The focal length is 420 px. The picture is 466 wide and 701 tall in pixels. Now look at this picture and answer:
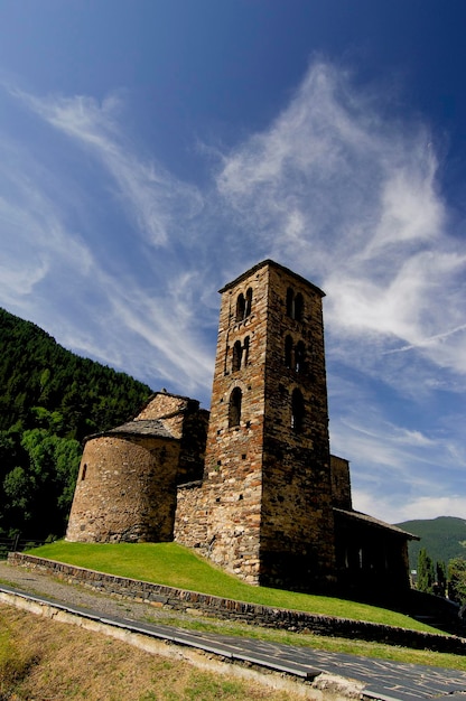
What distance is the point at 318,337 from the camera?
24.1 metres

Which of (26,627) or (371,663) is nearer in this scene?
(371,663)

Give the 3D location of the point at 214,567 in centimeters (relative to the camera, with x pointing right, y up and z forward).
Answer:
(-75, -879, 1706)

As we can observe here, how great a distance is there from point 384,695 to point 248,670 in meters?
1.79

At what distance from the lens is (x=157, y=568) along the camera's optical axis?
51.5 feet

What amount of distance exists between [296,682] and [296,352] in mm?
18415

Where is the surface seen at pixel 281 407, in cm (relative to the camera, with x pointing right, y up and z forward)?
(226, -262, 1947)

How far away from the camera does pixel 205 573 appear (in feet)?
51.7

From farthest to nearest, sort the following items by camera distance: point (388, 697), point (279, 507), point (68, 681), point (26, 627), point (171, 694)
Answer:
point (279, 507) → point (26, 627) → point (68, 681) → point (171, 694) → point (388, 697)

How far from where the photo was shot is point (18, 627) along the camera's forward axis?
8789 mm

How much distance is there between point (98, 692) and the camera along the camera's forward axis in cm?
588

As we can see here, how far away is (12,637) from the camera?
8250mm

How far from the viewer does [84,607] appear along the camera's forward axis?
9.59 metres

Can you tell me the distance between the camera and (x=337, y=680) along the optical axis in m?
4.68

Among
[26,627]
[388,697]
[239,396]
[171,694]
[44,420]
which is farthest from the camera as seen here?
[44,420]

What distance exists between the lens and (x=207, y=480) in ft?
64.0

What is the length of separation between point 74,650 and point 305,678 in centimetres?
444

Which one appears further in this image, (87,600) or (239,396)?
(239,396)

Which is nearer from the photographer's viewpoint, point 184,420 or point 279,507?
point 279,507

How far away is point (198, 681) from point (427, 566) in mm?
80033

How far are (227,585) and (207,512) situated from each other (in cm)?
450

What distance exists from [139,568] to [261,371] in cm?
949

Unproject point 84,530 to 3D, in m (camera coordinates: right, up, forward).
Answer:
(-7.42, -8.99, 21.03)
